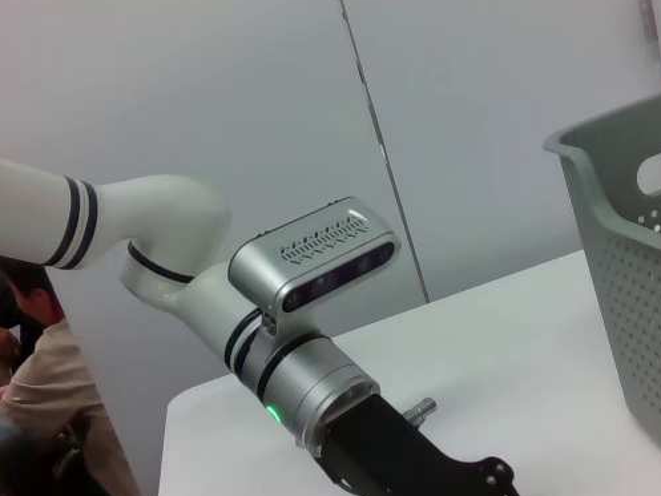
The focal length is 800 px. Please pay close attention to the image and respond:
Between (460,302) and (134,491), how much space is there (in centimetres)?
82.9

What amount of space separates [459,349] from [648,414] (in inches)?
9.14

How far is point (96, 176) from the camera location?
0.862 m

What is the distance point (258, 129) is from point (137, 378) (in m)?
0.314

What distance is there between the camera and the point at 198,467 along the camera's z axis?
2.167 ft

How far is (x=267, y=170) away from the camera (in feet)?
2.860

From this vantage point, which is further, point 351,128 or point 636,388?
point 351,128

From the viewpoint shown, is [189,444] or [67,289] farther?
[67,289]

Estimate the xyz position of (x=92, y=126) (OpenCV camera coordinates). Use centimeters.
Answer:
(-25.0, -12.7, 84.9)

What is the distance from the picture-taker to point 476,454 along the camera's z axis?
1.821ft

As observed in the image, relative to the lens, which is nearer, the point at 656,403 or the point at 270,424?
the point at 656,403

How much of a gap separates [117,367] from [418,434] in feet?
1.738

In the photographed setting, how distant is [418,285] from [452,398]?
0.289 m

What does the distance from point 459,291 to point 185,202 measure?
44.0 cm

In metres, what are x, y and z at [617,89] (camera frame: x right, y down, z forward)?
(0.303, -0.167, 0.861)

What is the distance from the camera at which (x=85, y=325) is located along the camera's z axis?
0.896m

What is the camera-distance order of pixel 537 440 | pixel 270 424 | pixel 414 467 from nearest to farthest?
pixel 414 467 → pixel 537 440 → pixel 270 424

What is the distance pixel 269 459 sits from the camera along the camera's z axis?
0.636m

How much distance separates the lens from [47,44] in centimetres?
82.5

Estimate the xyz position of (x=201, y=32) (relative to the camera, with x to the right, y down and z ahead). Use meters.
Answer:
(-0.132, -0.221, 0.829)

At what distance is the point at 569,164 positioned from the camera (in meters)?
0.468

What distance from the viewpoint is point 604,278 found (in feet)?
1.618

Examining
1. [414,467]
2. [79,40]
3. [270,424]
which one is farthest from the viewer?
[79,40]
